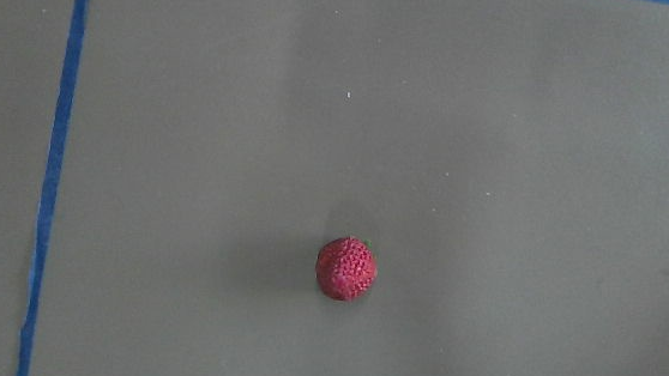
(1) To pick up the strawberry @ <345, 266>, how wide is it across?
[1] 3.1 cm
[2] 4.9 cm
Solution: [1]
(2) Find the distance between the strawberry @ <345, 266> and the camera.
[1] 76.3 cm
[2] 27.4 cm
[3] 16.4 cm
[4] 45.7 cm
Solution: [2]
